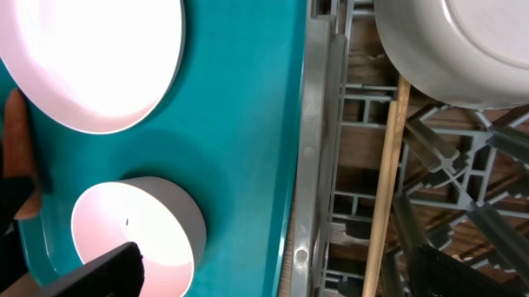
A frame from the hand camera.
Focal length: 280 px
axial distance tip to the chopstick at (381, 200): 8.4 cm
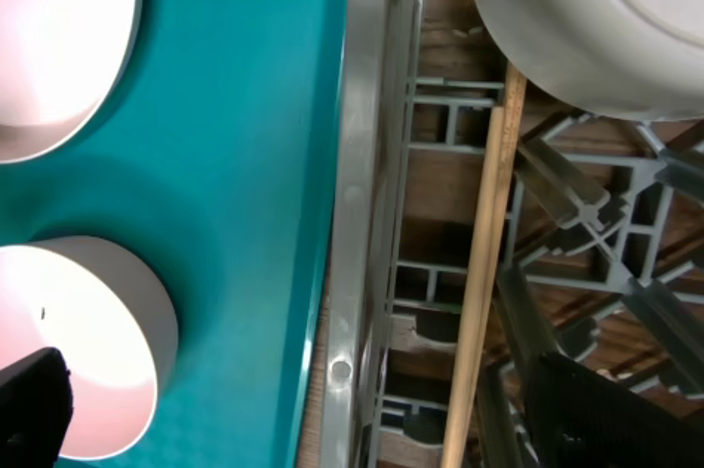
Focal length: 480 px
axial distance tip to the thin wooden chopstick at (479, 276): 8.3 cm
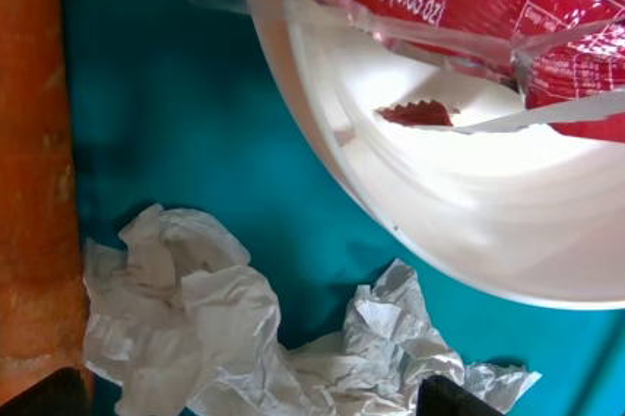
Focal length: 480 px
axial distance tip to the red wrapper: 2.3 cm
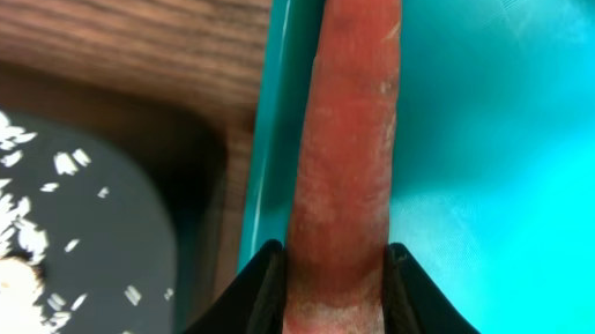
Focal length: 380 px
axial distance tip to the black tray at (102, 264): 3.0 cm
